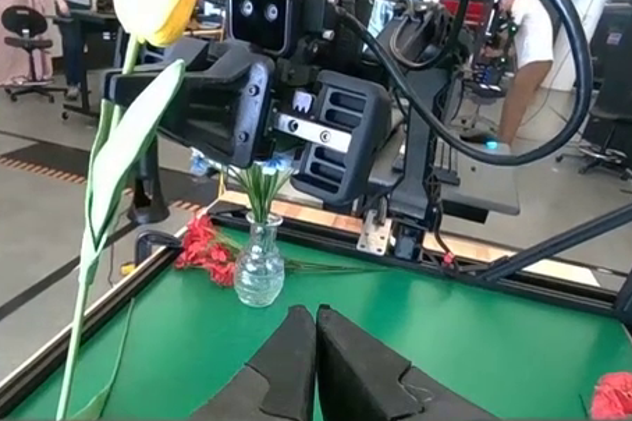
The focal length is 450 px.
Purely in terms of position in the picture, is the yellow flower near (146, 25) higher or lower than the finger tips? Higher
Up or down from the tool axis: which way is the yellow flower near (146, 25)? Up
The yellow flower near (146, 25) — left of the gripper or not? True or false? True
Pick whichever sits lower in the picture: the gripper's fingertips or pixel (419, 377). Pixel (419, 377)
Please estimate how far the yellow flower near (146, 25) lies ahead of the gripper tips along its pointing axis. 0.11 m
